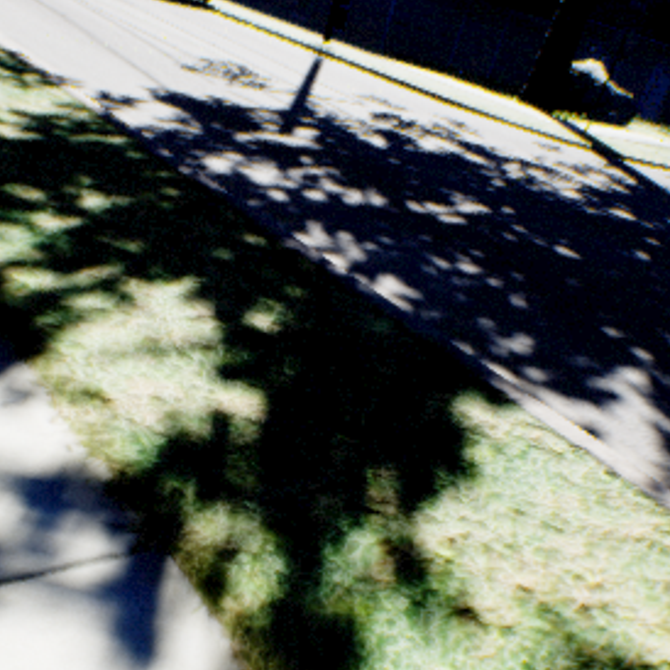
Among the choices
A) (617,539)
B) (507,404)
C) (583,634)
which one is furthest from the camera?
(507,404)

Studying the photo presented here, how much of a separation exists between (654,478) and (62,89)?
5851mm

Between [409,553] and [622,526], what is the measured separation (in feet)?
3.07

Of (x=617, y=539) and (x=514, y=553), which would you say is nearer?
(x=514, y=553)

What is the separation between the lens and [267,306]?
374 cm

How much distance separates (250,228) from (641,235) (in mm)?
5158

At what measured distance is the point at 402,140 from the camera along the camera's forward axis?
9.97 metres

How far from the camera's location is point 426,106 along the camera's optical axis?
14187 millimetres

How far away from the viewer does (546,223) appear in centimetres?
775

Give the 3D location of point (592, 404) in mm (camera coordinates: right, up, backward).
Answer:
(1286, -375, -4071)

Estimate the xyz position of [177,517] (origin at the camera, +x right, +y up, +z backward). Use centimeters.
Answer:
(-45, -52, -215)

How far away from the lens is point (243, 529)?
219 cm

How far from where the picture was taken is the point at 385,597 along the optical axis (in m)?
2.10

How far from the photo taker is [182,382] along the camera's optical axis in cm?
285

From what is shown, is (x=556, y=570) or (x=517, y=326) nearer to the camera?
(x=556, y=570)

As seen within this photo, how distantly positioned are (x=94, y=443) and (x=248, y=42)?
1509 cm

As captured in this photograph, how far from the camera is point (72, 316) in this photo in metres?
3.09

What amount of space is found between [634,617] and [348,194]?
16.1 feet

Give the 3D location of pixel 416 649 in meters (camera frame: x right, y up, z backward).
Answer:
(0.20, -0.81, -1.95)

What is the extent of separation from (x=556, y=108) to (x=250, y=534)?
19844 mm

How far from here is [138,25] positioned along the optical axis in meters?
13.8

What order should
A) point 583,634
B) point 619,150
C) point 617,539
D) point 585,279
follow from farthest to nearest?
point 619,150 > point 585,279 > point 617,539 > point 583,634

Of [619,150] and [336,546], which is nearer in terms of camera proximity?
[336,546]
